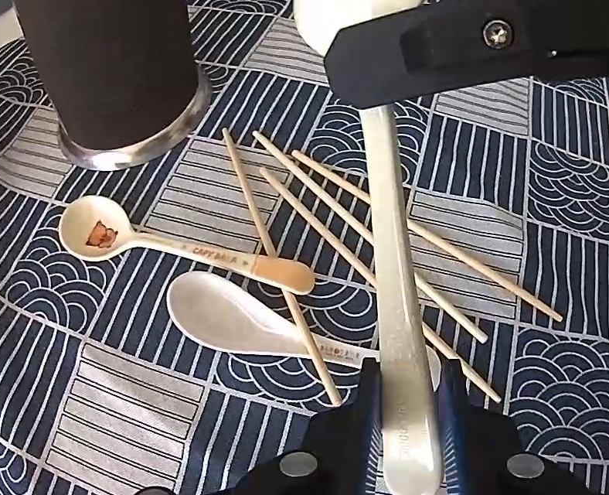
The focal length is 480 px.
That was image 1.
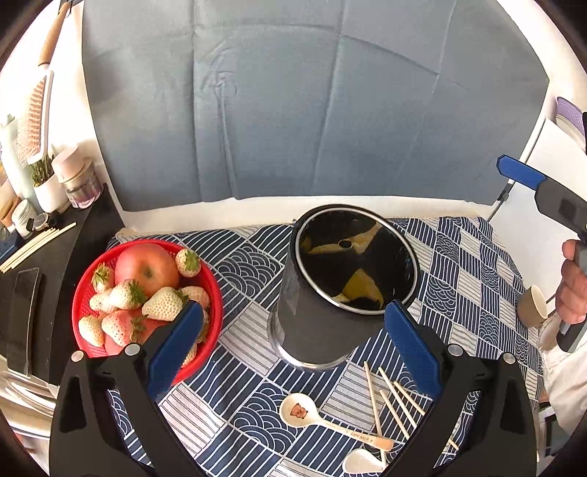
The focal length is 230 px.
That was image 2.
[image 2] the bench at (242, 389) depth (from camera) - 8.3 inches
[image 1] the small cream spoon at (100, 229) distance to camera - 10.5 inches
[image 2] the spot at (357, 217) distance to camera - 7.7 inches
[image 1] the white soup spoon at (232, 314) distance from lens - 9.2 inches
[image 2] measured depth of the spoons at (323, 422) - 7.2 inches
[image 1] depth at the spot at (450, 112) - 12.7 inches
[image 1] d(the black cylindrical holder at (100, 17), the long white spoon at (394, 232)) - 7.7 inches
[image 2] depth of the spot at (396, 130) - 13.7 inches
